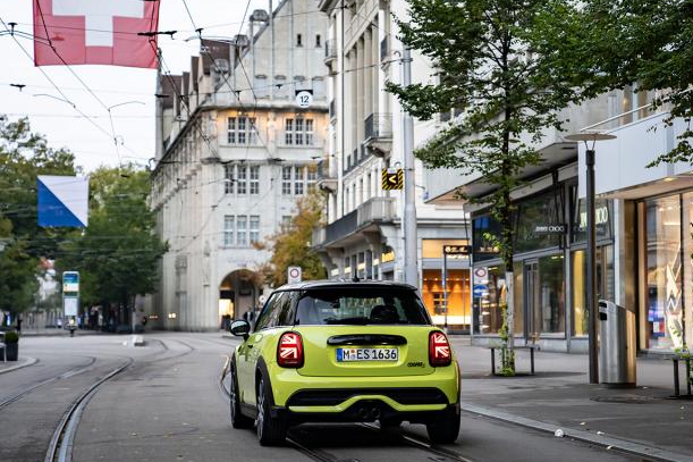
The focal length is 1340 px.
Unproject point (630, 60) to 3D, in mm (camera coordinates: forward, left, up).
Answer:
(17214, -3672, 2204)

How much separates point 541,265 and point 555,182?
11.1 ft

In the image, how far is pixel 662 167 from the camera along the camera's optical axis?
2798 cm

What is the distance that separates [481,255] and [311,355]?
119ft

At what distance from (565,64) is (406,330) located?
667 cm

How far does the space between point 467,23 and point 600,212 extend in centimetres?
1214

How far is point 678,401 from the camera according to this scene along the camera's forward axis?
1759 centimetres

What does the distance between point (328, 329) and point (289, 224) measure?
64027 millimetres

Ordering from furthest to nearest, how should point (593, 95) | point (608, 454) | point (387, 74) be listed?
point (387, 74) > point (593, 95) > point (608, 454)

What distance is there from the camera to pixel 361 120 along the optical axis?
67192 millimetres

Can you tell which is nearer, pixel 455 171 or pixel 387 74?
pixel 455 171

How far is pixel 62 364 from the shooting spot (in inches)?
1427

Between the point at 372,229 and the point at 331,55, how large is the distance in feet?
58.1

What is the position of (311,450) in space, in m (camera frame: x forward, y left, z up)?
(12.35, 0.32, -2.01)

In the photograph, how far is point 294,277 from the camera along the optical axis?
51344 millimetres

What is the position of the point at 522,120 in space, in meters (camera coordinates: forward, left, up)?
(23.45, -3.09, 1.94)

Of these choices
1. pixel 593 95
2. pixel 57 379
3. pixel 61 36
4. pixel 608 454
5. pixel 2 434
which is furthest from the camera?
pixel 57 379

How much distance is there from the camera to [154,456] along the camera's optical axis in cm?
1179

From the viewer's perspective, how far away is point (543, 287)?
40195mm

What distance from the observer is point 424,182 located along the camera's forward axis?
186 feet

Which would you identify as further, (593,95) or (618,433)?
(593,95)

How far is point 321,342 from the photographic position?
39.4 ft
